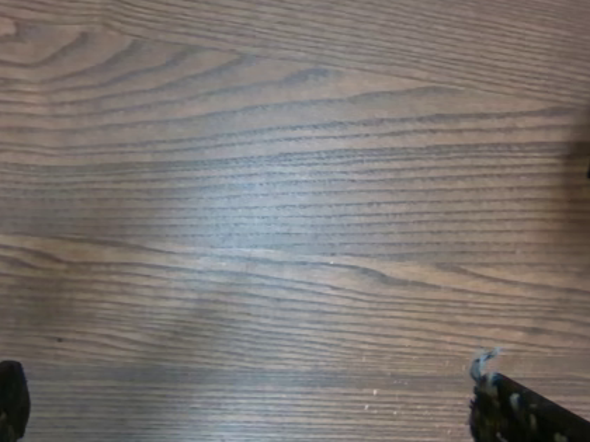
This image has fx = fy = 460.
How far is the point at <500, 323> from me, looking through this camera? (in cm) 32.0
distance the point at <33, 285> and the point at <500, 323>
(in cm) 29.8
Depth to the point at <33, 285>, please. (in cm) 24.3
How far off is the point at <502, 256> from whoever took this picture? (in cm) 32.3
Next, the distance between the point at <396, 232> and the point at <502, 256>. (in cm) 8.0
